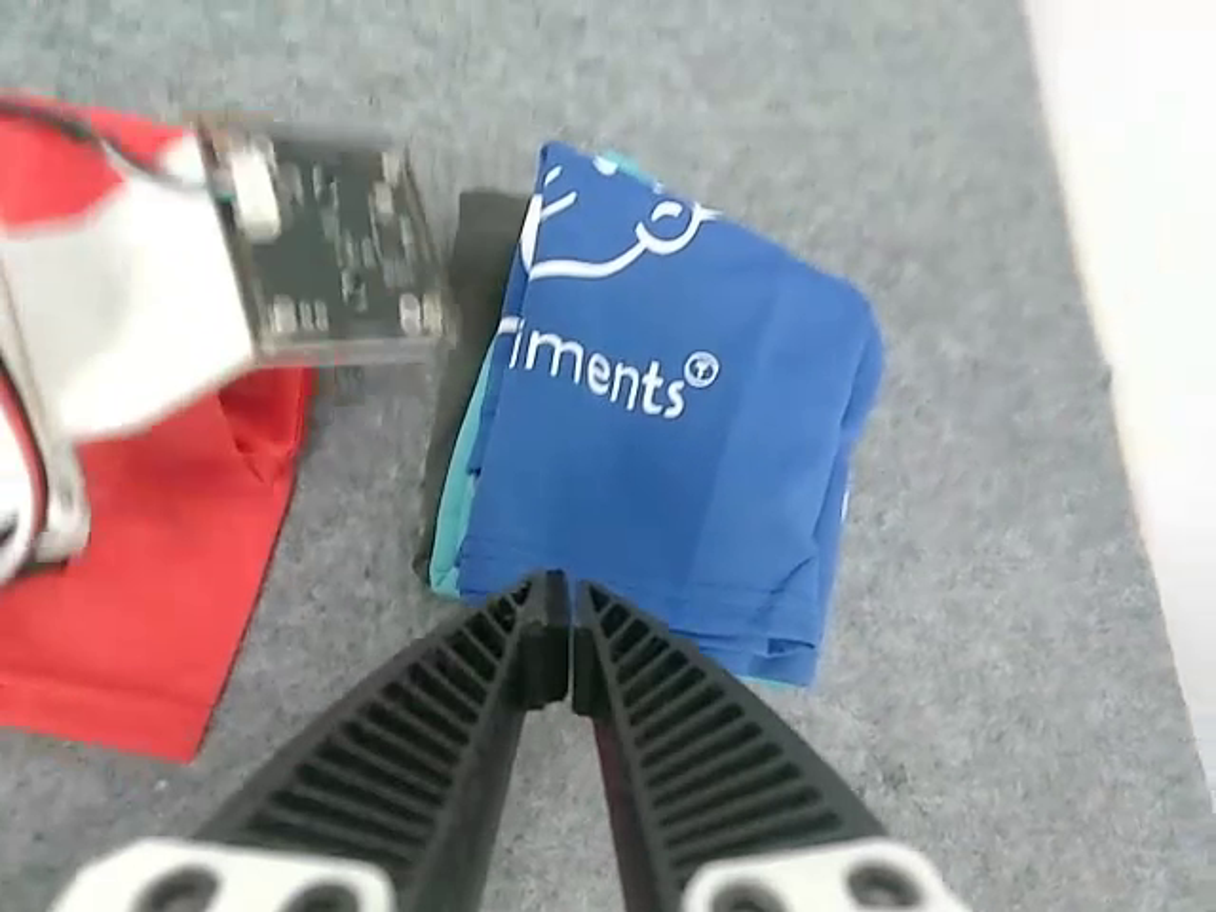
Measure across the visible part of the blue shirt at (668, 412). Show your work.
True size ≈ 14.0 cm
Edge pixels: (483, 361), (849, 463)
Size in the image = √((849 − 483)² + (463 − 361)²) = 380 px
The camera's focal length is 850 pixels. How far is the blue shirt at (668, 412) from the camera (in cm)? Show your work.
Depth = focal length × true size ÷ size in the image = 850 × 14.0 ÷ 380 = 31.3 cm
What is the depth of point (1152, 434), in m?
0.49
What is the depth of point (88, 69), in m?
0.31
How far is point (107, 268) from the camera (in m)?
0.14
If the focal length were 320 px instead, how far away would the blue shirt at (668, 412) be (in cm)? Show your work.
Depth = focal length × true size ÷ size in the image = 320 × 14.0 ÷ 380 = 11.8 cm
